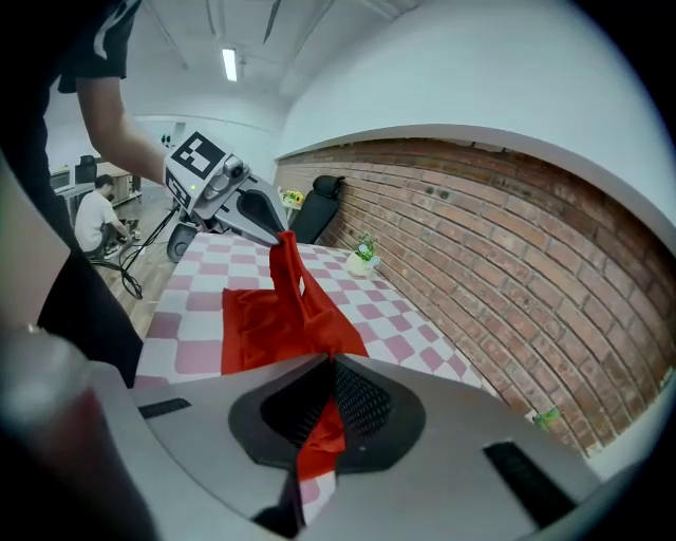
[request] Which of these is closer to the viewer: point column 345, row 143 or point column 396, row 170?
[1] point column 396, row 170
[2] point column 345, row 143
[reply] 1
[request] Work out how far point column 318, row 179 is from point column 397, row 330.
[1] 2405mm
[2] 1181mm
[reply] 2
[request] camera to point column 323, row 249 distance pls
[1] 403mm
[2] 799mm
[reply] 2
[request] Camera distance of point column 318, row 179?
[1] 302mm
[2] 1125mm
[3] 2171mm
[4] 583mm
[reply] 2
